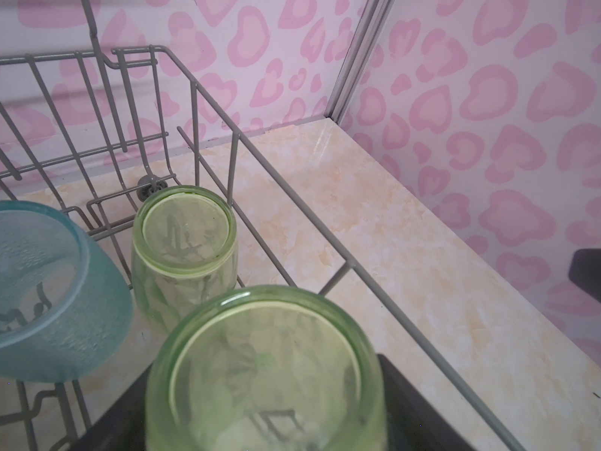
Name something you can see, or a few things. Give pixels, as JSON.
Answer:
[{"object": "green cup", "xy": [266, 371]}, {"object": "rack", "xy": [307, 213]}, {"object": "tilted teal cup", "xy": [16, 288]}]

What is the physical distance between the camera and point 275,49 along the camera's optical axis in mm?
399

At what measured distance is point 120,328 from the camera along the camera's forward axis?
0.15 meters

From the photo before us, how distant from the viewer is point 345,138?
20.75 inches

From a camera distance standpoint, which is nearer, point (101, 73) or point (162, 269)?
point (162, 269)

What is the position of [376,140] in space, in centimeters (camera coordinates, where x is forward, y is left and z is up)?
(57.0, -15.9, 17.2)

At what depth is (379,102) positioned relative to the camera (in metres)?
0.54

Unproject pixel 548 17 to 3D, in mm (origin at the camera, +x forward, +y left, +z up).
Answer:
(356, -303, 241)

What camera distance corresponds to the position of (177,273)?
0.461 ft

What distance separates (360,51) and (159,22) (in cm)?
36.1

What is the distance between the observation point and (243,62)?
376 mm

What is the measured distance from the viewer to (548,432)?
304 millimetres

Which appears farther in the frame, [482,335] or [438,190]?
[438,190]

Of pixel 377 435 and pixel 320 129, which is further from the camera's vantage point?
pixel 320 129

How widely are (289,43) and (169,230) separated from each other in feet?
1.27

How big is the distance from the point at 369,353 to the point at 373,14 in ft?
1.81

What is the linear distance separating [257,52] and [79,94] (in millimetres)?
248

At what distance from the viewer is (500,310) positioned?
0.39 m
